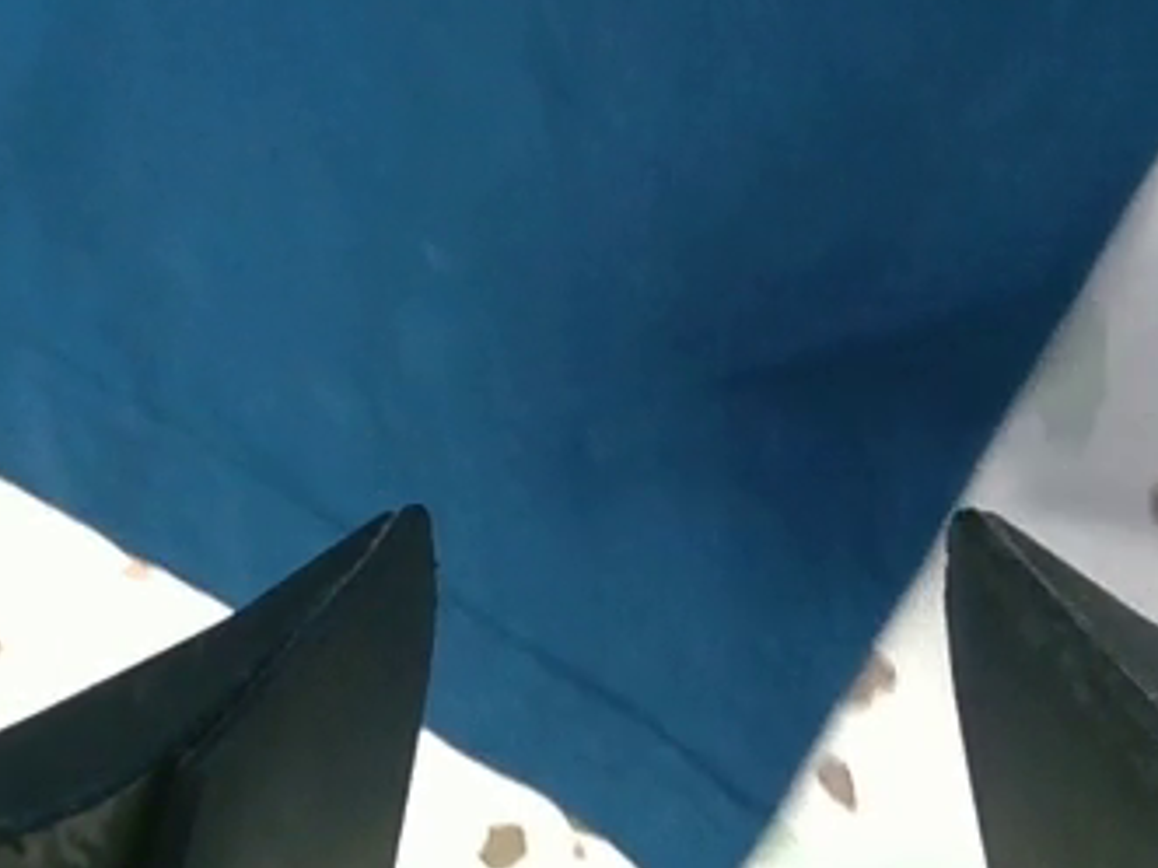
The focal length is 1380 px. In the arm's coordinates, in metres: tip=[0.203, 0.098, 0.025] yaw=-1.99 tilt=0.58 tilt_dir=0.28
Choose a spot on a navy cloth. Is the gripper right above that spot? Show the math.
Navy cloth: at (537, 26)
Going straight down, the gripper lands at: (754, 458)
Offset right in the picture ≈ -0.026 m
Offset up in the picture ≈ 0.051 m
Picture right, in the arm's axes = (cos(yaw), sin(yaw)) = (cos(-1.99), sin(-1.99)) = (-0.407, -0.913)
Picture up, in the arm's axes = (-sin(yaw), cos(yaw)) = (0.913, -0.407)
Move = offset right × picture right + offset up × picture up = -0.026 × (-0.407, -0.913) + 0.051 × (0.913, -0.407) = (0.057, 0.003) m
New position = tip + move = (0.203, 0.098) + (0.057, 0.003) = (0.260, 0.101) m
Distance to move = √(0.057² + 0.003²) = 0.057 m
Lined up (within 0.02 m)? 0.057 ≥ 0.02, so no
